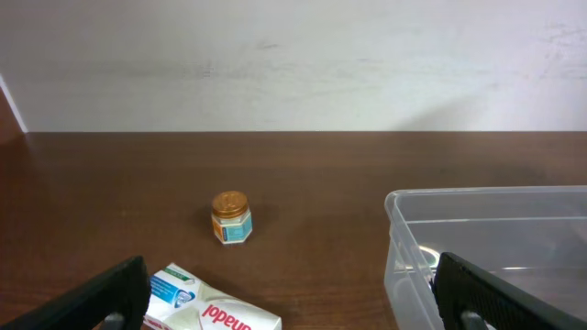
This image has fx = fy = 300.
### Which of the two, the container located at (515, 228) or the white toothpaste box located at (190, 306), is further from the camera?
The container sits farther back.

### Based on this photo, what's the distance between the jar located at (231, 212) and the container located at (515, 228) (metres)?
I get 0.287 metres.

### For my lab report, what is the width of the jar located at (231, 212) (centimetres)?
Around 4.2 centimetres across.

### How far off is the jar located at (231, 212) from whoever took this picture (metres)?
Looks like 0.324 metres.

